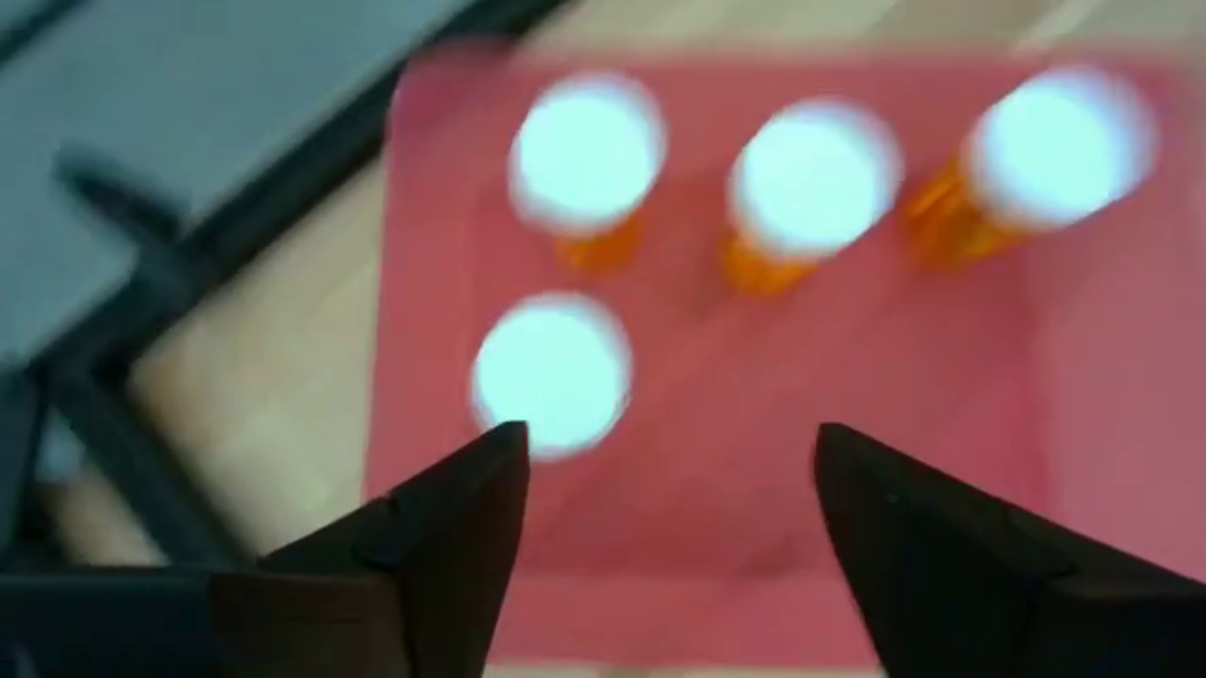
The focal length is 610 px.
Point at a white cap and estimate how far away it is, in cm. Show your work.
Location: (588, 149)
Opposite edges: (523, 121), (653, 186)
Size in the image = sqrt((653 - 523)^2 + (186 - 121)^2) = 145 px
Physical size: about 4.4 cm
Distance from the camera = focal length * physical size / size in the image = 610 * 4.4 / 145 = 18.5 cm
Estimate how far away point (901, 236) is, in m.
0.246
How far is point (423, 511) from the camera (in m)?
0.072
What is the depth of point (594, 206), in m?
0.183
